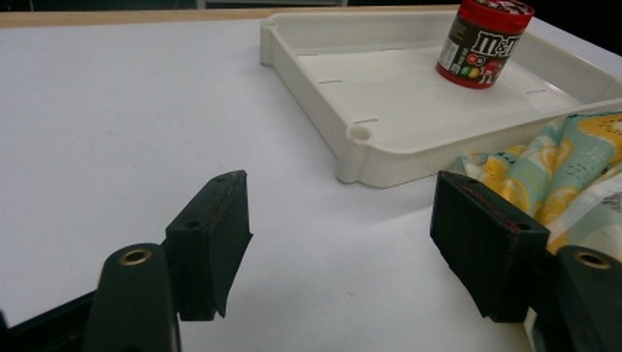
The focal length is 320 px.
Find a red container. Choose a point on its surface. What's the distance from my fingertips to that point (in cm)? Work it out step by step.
Where the fingertips would meet: at (340, 194), depth ≈ 11.2 cm
Red container: at (490, 21), depth ≈ 28.4 cm
Forward = object depth - fingertip depth = 28.4 - 11.2 = 17.2 cm
Right of the fingertips ≈ 15.3 cm
Down from the fingertips ≈ -14.6 cm
Distance = √(forward² + right² + down²) = √(17.2² + 15.3² + (-14.6)²) = 27.3 cm
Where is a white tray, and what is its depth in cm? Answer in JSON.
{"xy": [398, 121], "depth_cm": 26.9}
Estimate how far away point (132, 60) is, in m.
0.28
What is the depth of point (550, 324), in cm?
6.3
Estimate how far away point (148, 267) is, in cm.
6.2
